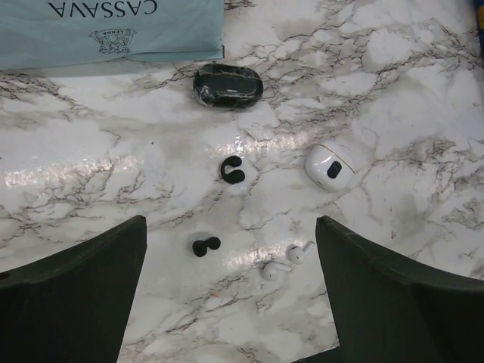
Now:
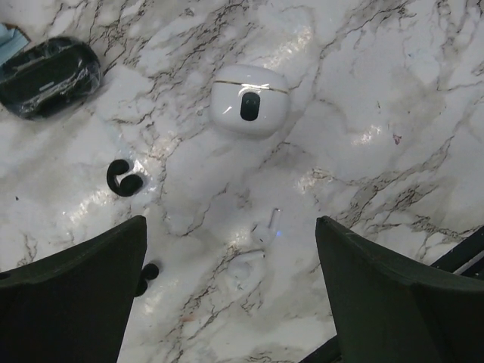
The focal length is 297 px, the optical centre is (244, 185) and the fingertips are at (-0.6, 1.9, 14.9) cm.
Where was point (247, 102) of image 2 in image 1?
[333, 166]
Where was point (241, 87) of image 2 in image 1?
[334, 156]
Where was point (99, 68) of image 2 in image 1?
[259, 98]
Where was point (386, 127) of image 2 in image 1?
[390, 224]
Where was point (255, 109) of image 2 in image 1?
[336, 172]
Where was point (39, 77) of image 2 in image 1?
[231, 83]
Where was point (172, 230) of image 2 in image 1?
[240, 221]
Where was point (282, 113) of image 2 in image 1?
[346, 183]
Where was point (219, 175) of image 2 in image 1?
[288, 202]
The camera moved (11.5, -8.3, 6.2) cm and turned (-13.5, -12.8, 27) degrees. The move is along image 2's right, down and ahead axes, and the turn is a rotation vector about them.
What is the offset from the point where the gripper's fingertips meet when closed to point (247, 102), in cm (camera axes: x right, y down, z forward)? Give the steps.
Same point in image 1: (333, 166)
Lens distortion: small
Corrected for the turn = (333, 166) rotated by (13.5, 12.8, -27) degrees = (378, 27)
Parallax in x = 378 - 247 = 131 px
Pixels from centre = 378 - 244 = 134 px
Depth = (focal length * move right - pixels from centre * move ahead) / parallax = (297 * 11.5 - 134 * 6.2) / 131 = (3415.5 - 830.8) / 131 = 2584.7 / 131 = 19.7 cm
Right of the camera = (x - centre x) * depth / focal length = (247 - 244) * 19.7 / 297 = 0.2 cm
Down from the camera = (y - centre y) * depth / focal length = (102 - 185) * 19.7 / 297 = -5.5 cm
Offset = (right, down, depth) - fingertips = (0.2, -5.5, 19.7) - (-0.6, 1.9, 14.9) = (0.8, -7.4, 4.8) cm
Between the fingers? no
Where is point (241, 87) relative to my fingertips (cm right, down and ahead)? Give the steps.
Same point in image 1: (334, 156)
Lens distortion: small
Corrected for the turn = (334, 156) rotated by (13.5, 12.8, -27) degrees = (375, 15)
Parallax in x = 375 - 241 = 134 px
Pixels from centre = 375 - 244 = 131 px
Depth = (focal length * move right - pixels from centre * move ahead) / parallax = (297 * 11.5 - 131 * 6.2) / 134 = (3415.5 - 812.2) / 134 = 2603.3 / 134 = 19.4 cm
Right of the camera = (x - centre x) * depth / focal length = (241 - 244) * 19.4 / 297 = -0.2 cm
Down from the camera = (y - centre y) * depth / focal length = (87 - 185) * 19.4 / 297 = -6.4 cm
Offset = (right, down, depth) - fingertips = (-0.2, -6.4, 19.4) - (-0.6, 1.9, 14.9) = (0.4, -8.3, 4.5) cm
Between the fingers? no
